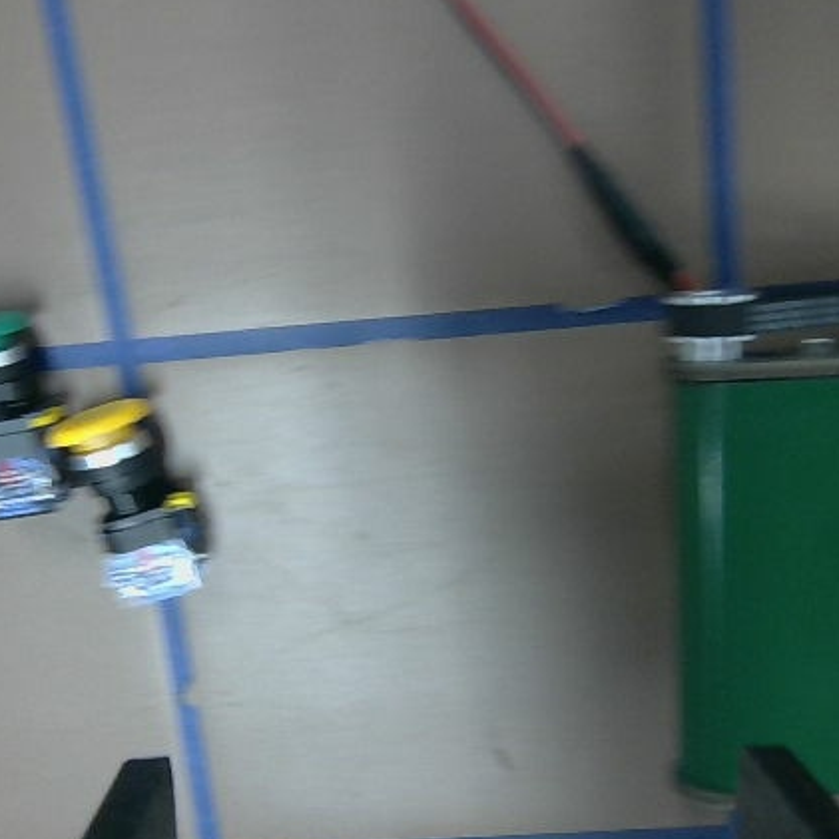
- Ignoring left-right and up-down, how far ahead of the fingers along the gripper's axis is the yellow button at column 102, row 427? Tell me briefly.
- 193mm more.
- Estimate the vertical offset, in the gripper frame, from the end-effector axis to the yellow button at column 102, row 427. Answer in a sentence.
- You'd move 41mm up.
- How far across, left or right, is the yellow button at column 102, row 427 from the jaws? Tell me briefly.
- 117mm to the left, approximately.
